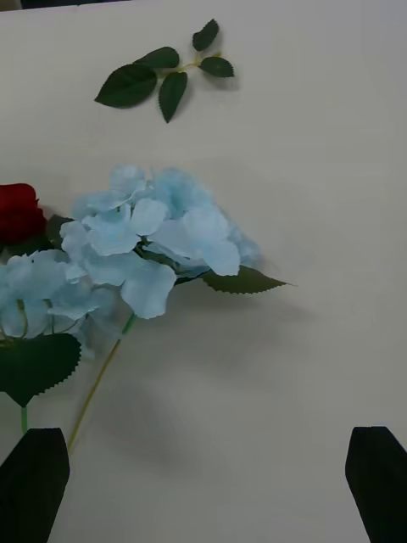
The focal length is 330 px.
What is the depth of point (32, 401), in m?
0.324
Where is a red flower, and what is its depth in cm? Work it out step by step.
Position in the image: (20, 215)
Opposite edges: (23, 183), (23, 241)
Size in pixels = 241 - 183 = 58 px
True size ≈ 5.6 cm
Distance from the camera = focal length · true size / size in pixels = 330 · 5.6 / 58 = 31.9 cm
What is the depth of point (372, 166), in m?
0.304
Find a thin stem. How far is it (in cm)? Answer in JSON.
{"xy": [75, 428], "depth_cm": 31.0}
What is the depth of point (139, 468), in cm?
29.2
